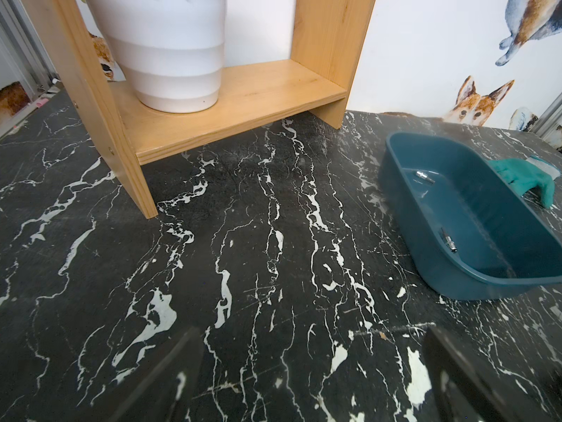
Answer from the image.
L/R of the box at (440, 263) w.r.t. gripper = right
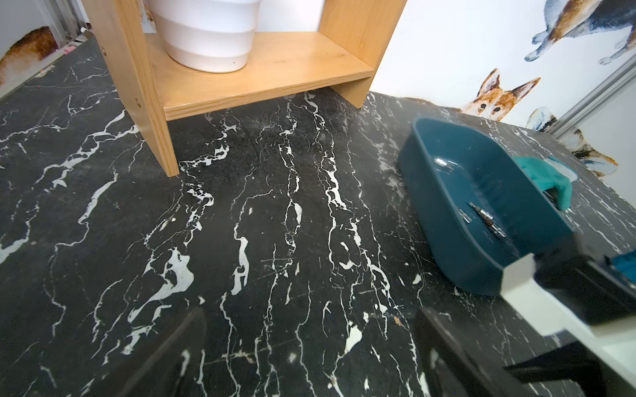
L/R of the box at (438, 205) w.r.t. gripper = right
